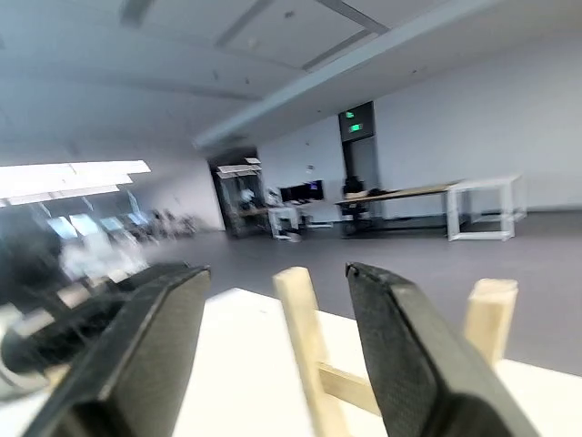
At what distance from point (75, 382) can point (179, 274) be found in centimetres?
3.7

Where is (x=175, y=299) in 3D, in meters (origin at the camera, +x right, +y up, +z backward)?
(-0.030, -0.016, -0.073)

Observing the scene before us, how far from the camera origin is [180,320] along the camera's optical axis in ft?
0.246

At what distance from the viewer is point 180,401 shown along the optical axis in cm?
7.3

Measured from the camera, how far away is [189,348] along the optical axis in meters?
0.081

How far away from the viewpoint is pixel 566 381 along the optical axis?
0.326 metres

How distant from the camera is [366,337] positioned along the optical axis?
0.262ft

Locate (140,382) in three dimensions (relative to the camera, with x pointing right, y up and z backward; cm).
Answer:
(-3.0, -3.0, -5.7)

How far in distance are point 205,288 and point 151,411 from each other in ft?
0.136

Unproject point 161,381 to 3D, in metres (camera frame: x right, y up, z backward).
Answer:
(-0.029, -0.033, -0.064)

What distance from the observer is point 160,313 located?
0.066 metres

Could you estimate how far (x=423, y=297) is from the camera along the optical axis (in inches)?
2.60

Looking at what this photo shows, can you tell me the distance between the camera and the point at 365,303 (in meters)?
0.082

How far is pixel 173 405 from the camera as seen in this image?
6.8 centimetres
